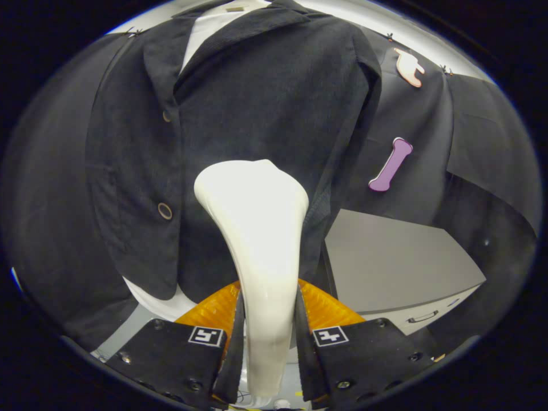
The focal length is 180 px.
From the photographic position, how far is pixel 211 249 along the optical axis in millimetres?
195

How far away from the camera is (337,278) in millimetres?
218

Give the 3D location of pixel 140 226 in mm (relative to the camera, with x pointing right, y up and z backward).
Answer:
(-171, -30, -188)

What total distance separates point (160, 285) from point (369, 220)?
0.475 m

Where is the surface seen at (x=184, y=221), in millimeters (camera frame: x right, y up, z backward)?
(-99, -19, -185)

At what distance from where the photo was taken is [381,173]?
0.709 m

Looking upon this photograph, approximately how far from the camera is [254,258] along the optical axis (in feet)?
0.385

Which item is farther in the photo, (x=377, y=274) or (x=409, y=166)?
(x=409, y=166)

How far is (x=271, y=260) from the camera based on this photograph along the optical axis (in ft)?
0.386

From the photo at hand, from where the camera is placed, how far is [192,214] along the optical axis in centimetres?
18.2

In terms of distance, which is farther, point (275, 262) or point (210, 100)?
point (210, 100)

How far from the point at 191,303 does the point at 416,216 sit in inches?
41.30

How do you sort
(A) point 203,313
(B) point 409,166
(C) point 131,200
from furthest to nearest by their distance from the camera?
(B) point 409,166
(C) point 131,200
(A) point 203,313

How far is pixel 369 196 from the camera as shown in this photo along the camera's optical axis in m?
0.780

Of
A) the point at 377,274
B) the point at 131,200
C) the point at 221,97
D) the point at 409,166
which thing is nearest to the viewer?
the point at 221,97

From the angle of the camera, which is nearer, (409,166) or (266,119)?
(266,119)

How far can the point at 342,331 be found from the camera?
0.197ft

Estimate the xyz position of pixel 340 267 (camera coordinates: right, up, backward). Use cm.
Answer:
(9.6, -10.2, -23.9)

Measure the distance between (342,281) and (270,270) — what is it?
0.491 feet

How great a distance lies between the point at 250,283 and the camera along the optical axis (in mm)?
111

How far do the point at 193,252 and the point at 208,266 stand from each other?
2.7 centimetres

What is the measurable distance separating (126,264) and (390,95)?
3.256ft

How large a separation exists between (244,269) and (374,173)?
2.563ft
